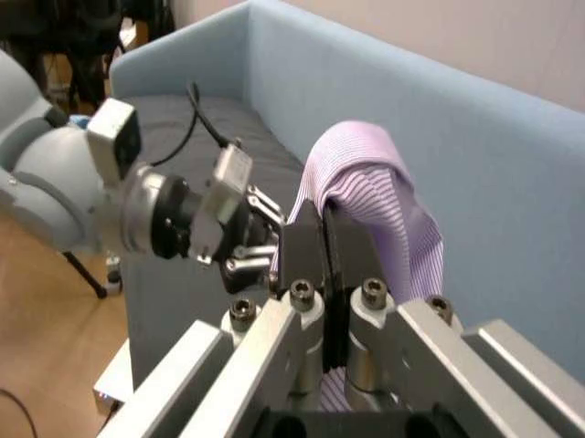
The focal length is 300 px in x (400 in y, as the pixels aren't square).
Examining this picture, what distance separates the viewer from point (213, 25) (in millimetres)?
1314

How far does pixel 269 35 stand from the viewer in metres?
1.230

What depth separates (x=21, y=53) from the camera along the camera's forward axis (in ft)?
4.970

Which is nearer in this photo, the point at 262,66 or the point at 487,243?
the point at 487,243

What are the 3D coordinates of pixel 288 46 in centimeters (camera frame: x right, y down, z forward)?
(-0.5, -48.4, 112.2)

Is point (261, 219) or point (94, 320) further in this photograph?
point (94, 320)

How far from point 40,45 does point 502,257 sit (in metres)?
2.086

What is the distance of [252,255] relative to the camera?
0.322m

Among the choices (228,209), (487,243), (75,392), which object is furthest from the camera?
(75,392)

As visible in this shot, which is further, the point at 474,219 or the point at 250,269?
the point at 474,219

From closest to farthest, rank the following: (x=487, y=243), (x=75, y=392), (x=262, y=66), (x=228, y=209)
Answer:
(x=228, y=209), (x=487, y=243), (x=75, y=392), (x=262, y=66)

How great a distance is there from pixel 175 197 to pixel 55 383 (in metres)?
0.958

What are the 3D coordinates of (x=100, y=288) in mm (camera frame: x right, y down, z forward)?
(-738, 207, 1153)

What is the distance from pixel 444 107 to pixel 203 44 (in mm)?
1068

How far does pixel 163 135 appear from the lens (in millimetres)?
1021

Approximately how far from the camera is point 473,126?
0.602 m

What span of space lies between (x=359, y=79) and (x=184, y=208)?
2.209 ft

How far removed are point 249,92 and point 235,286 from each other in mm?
1242

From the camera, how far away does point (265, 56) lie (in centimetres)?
127.1

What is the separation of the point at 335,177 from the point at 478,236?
0.588m

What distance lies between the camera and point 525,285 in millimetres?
537

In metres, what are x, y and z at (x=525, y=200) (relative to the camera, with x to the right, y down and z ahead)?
(0.428, -0.024, 0.537)

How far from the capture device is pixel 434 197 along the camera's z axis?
2.216 feet
